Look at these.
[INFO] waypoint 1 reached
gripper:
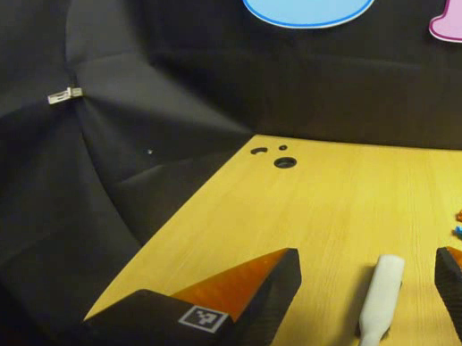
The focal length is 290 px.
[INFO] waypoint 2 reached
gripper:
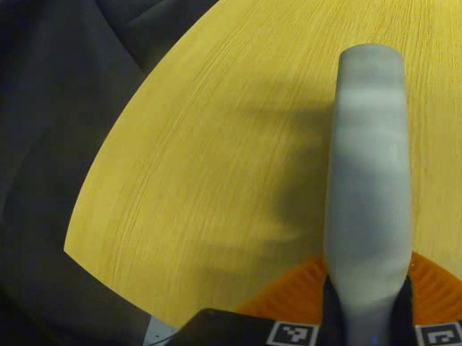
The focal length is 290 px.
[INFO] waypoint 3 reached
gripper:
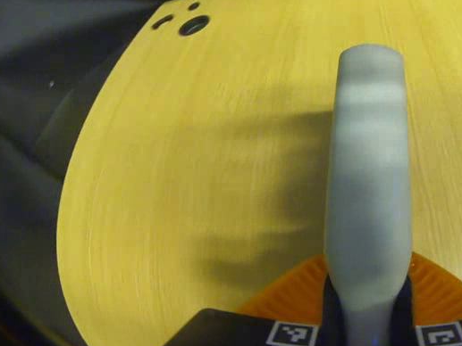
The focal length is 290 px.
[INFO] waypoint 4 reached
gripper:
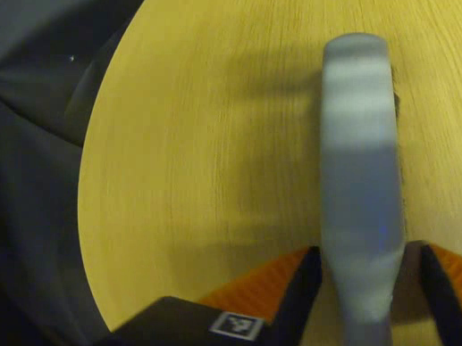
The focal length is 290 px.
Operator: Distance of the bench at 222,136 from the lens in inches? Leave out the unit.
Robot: 9.6
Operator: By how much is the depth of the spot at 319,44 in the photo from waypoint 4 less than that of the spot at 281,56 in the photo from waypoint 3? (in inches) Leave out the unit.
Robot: 3.3
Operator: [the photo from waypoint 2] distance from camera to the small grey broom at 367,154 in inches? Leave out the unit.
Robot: 4.3
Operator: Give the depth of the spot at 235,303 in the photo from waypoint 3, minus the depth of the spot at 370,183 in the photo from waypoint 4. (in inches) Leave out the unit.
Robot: 3.9
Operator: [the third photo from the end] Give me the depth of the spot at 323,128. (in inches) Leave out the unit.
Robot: 8.7
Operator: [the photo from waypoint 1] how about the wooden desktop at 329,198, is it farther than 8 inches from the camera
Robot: yes
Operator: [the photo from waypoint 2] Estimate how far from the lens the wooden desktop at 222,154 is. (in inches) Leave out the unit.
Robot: 9.8
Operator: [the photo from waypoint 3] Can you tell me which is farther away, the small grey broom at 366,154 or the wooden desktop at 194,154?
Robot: wooden desktop
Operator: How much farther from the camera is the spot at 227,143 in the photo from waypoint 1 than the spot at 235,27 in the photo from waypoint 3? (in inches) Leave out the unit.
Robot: 16.7
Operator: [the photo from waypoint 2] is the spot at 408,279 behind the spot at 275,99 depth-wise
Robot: no
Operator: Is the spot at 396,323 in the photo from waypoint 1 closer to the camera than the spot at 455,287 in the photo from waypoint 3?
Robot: no
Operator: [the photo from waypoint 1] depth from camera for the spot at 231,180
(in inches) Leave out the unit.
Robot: 24.1
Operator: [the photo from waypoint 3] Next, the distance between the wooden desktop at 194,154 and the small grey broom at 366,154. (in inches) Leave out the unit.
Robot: 7.9
